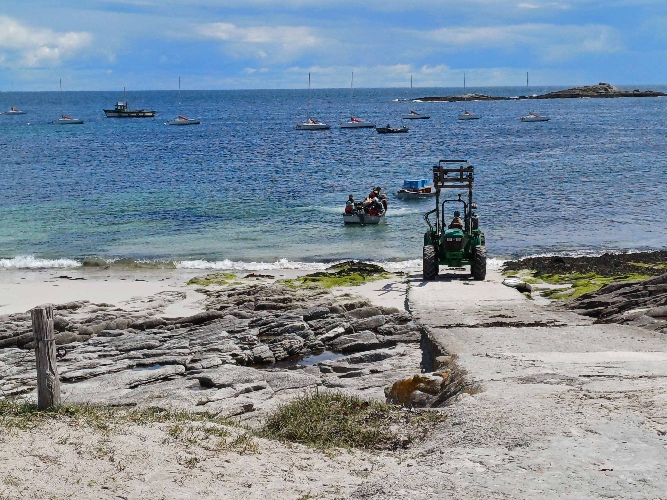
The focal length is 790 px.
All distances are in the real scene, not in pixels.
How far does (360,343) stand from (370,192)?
24.5m

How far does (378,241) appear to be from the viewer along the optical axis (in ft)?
97.9

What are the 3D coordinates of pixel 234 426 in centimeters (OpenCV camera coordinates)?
(-116, 207, 945)

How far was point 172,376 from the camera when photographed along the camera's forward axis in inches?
549

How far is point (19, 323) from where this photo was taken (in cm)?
1787

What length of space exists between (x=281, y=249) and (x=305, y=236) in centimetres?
233

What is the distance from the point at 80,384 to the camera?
44.9 feet

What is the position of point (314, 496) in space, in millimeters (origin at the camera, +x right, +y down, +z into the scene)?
(-171, 2264, 7377)

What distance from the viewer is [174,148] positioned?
75638mm

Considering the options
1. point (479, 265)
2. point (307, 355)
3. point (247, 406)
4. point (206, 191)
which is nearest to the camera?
point (247, 406)

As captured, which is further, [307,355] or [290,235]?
[290,235]

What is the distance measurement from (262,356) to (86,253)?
54.3 feet

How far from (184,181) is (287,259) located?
23.4m

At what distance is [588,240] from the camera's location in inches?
1165

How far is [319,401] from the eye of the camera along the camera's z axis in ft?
33.4

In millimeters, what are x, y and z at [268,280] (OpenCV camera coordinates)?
(-1974, 916, 24274)

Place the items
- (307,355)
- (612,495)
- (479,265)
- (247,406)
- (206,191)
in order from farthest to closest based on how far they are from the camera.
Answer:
(206,191) → (479,265) → (307,355) → (247,406) → (612,495)

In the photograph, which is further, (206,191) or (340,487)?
(206,191)

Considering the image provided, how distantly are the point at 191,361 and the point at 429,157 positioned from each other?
1955 inches

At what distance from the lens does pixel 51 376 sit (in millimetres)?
8908

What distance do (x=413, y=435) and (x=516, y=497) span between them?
2323 millimetres

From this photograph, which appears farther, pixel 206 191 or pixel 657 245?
pixel 206 191

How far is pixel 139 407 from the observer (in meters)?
11.0
